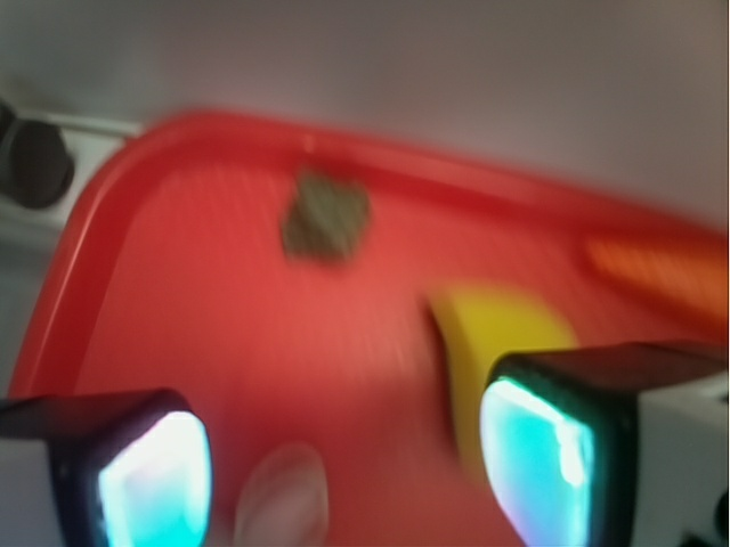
Please report the distance between the lens and the surface at (361, 431). Round it. Reply in plain English.
The distance from the camera to the surface at (361, 431) is 13 centimetres.

Tell me the distance from the viewpoint to the surface at (497, 303). Round it. Reply in plain English.
As far as I can tell, the surface at (497, 303) is 12 centimetres from the camera.

Find the distance between the surface at (42, 143) and the camera. Round it. Reply in plain English.
The z-distance from the camera to the surface at (42, 143) is 15 centimetres.

Give me the depth of the surface at (418, 184). Round it. Reply in plain English.
The photo places the surface at (418, 184) at a depth of 15 centimetres.

The surface at (314, 391) to the surface at (361, 431), how far? Round it. Reply in plain English.
Going straight from the surface at (314, 391) to the surface at (361, 431) covers 2 centimetres.

